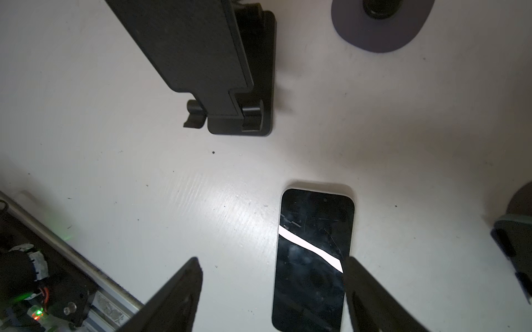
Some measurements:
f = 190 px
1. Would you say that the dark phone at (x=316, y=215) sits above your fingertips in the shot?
yes
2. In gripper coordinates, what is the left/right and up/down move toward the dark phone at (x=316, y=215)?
0.045 metres right, then 0.039 metres down
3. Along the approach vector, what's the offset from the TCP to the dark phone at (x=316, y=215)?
~0.078 metres
